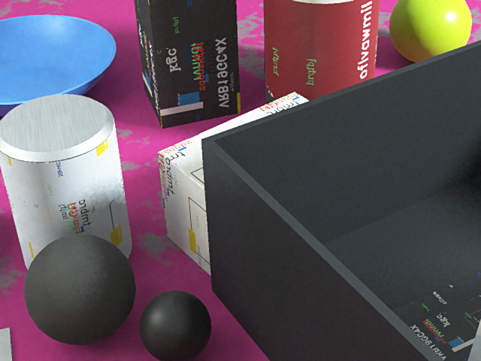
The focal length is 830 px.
The ball located at x=175, y=326 is how far from the camera in centimetres? Answer in a sentence.
In camera coordinates, the ball located at x=175, y=326 has a depth of 47.2cm.
Could you work out the distance between the can located at x=63, y=172 and the ball located at x=175, y=326 in centimetres? Answer in a sentence.
The 3D distance between the can located at x=63, y=172 and the ball located at x=175, y=326 comes to 11.3cm.
Based on this photo, what's the distance between the spot at pixel x=224, y=329 and the spot at pixel x=141, y=260 in centimetres? Answer in a sentence.
The segment joining the spot at pixel x=224, y=329 and the spot at pixel x=141, y=260 has a length of 8.7cm.
Given 30cm, is the can located at x=63, y=172 nearer the camera than that?
No.
Do you think the spot at pixel x=283, y=237 or the spot at pixel x=73, y=138 is closer to the camera? Answer in a sentence.
Out of the spot at pixel x=283, y=237 and the spot at pixel x=73, y=138, closest to the camera is the spot at pixel x=283, y=237.
How distant is the spot at pixel x=283, y=237 from the spot at pixel x=73, y=138 in centimetres? Answer in a sentence.
Measured in 3D, the distance from the spot at pixel x=73, y=138 to the spot at pixel x=283, y=237 is 15.3cm.
Not the pixel distance, the real one: how far is the spot at pixel x=477, y=34 from the spot at pixel x=465, y=51 in centimetres? Answer in a sentence.
Going straight from the spot at pixel x=477, y=34 to the spot at pixel x=465, y=51 covers 29.1cm.
